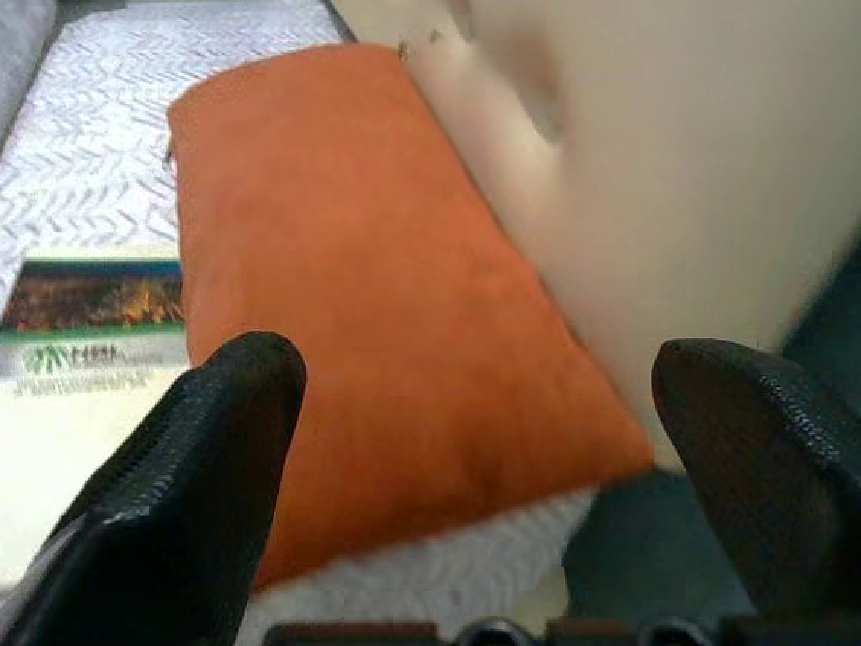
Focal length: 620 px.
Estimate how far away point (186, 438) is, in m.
0.066
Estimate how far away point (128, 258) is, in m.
0.515
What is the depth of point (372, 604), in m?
0.399
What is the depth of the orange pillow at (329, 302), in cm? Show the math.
Real size ≈ 20.5 cm
Edge pixels: (187, 346), (514, 247)
Size in the image = √((514 - 187)² + (346 - 247)²) = 342 px
Distance = focal length · real size / size in the image = 620 · 20.5 / 342 = 37.2 cm
